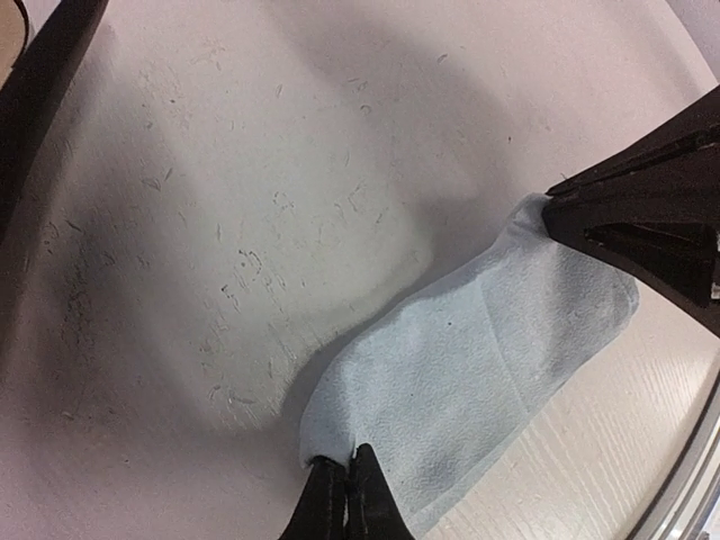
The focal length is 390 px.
In the comparison between point (222, 153) and point (478, 156), the closer to the camera is point (222, 153).
From where the picture was taken, point (595, 200) is about 9.7 cm away.
Comparing how far point (503, 228) and point (90, 286) are from the camera, the nearer is point (90, 286).
The distance from point (90, 286) to point (222, 153) is 5.7 cm.
